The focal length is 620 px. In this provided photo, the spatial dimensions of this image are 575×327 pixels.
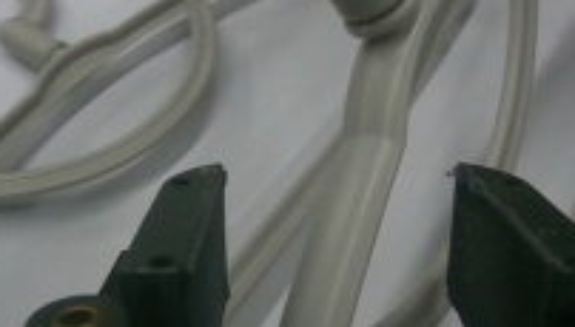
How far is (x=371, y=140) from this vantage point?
0.291ft

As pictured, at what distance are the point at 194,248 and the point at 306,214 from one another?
0.135 meters

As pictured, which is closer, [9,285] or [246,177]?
[9,285]

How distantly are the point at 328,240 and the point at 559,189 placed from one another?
0.182m

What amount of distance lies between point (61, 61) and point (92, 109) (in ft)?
0.065

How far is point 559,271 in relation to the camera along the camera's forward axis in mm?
71

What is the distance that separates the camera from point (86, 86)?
226 mm

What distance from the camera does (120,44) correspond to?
23.3 cm

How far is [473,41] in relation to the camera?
0.905ft

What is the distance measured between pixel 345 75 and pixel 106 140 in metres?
0.099

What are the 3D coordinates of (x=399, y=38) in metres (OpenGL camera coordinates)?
(0.017, 0.019, -0.093)

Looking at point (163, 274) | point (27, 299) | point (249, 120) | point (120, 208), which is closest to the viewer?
point (163, 274)

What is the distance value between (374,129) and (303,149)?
0.138m

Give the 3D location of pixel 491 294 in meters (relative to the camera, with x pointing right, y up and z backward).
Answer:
(0.029, -0.019, -0.088)

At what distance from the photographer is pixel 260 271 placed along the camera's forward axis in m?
0.196

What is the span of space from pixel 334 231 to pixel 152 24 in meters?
0.180

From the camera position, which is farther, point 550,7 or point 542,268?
point 550,7

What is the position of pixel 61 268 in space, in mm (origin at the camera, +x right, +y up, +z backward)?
(-68, -32, -185)

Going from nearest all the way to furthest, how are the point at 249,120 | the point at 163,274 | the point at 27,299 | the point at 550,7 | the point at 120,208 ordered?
1. the point at 163,274
2. the point at 27,299
3. the point at 120,208
4. the point at 249,120
5. the point at 550,7

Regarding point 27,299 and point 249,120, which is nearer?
point 27,299

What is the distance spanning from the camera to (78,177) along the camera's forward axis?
0.641 feet

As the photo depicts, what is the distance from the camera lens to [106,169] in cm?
20.0

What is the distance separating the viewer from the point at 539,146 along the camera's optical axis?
0.247m
